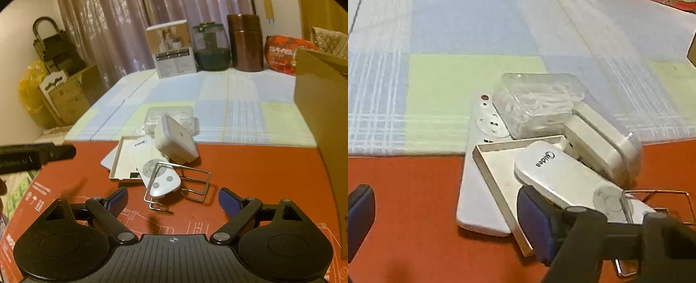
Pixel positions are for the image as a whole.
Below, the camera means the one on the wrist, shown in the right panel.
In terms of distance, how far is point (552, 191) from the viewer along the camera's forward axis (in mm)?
250

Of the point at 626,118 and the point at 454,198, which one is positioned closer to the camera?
the point at 454,198

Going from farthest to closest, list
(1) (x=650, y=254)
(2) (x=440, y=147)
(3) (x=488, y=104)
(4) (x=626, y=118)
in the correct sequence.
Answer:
(4) (x=626, y=118), (3) (x=488, y=104), (2) (x=440, y=147), (1) (x=650, y=254)

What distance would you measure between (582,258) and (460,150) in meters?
0.226

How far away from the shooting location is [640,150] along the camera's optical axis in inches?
10.35

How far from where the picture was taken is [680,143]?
361 millimetres

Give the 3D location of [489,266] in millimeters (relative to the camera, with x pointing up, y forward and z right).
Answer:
(-82, 234, -19)

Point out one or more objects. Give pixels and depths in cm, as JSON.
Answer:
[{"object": "tray", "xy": [496, 179], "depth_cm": 26.0}, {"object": "remote", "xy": [576, 184], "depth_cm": 25.8}]

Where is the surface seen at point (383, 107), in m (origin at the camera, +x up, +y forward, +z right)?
(0.029, 0.313, -0.122)

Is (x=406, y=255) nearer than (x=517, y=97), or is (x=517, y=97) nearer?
(x=406, y=255)

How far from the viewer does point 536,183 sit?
0.255 m

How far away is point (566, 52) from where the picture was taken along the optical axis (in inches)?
17.20

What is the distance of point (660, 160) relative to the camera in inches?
13.34

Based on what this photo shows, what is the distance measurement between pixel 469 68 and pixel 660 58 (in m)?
0.265

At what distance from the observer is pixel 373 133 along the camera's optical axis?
289mm

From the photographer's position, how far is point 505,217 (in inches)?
9.51

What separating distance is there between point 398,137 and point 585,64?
23.8 centimetres

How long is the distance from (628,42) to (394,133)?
1.128 ft
